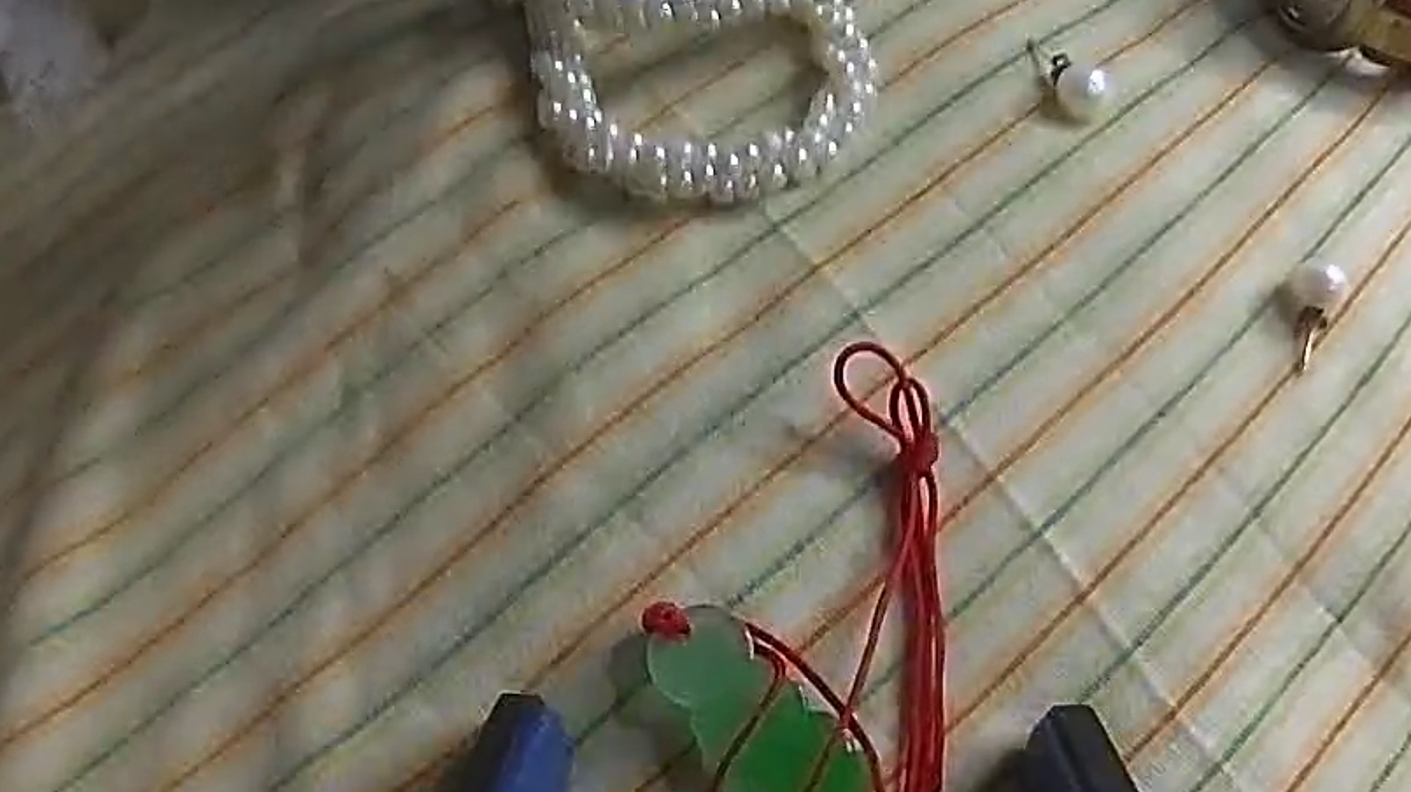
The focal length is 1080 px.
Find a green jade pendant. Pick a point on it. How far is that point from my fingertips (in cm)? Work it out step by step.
Where the fingertips would meet: at (792, 736), depth ≈ 12.9 cm
Green jade pendant: at (709, 678), depth ≈ 12.2 cm
Ahead = object depth − fingertip depth = 12.2 − 12.9 = -0.7 cm
Right of the fingertips ≈ -1.0 cm
Down from the fingertips ≈ -0.9 cm
Distance = √(ahead² + right² + down²) = √((-0.7)² + (-1.0)² + (-0.9)²) = 1.5 cm
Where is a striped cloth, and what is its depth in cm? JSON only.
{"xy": [281, 426], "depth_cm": 13.7}
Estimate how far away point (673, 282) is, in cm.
14.5
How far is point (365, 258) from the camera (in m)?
0.147
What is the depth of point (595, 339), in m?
0.142
